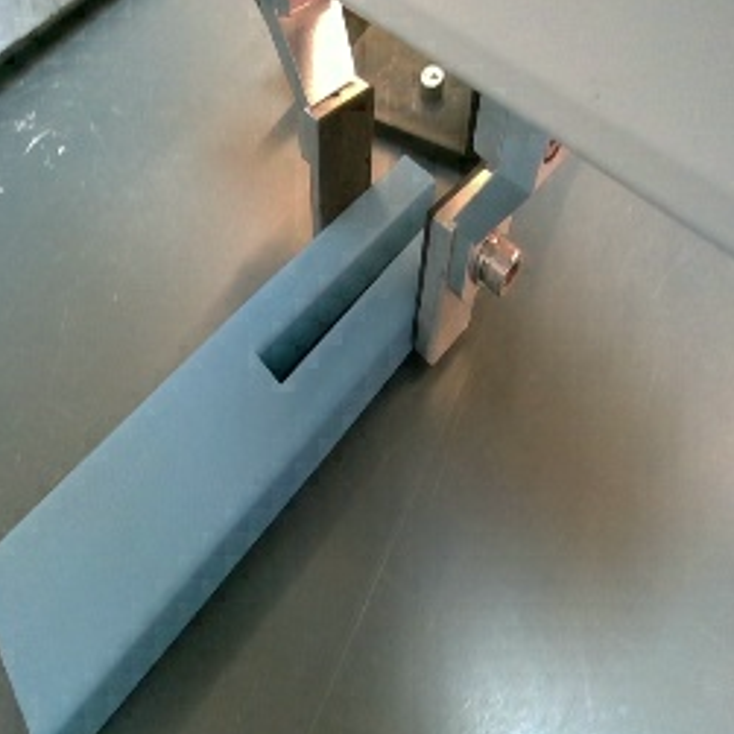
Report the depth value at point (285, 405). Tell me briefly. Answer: The range from the camera to point (285, 405) is 116 millimetres.
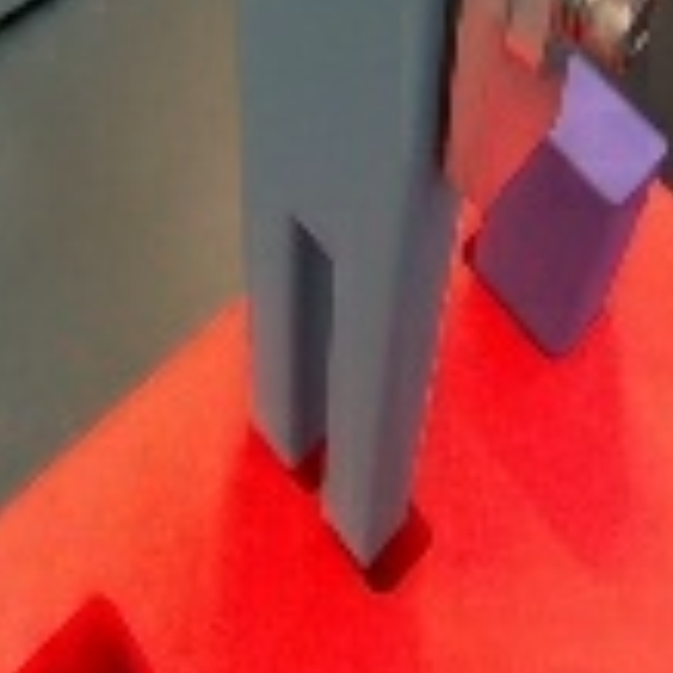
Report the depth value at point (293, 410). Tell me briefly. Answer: The range from the camera to point (293, 410) is 211 millimetres.
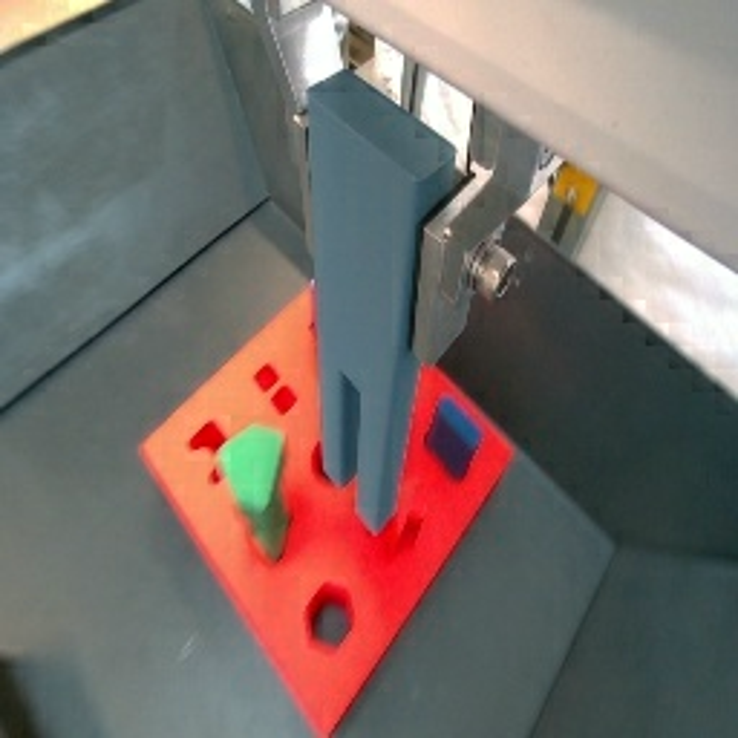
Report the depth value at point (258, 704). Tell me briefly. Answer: The range from the camera to point (258, 704) is 349 millimetres.
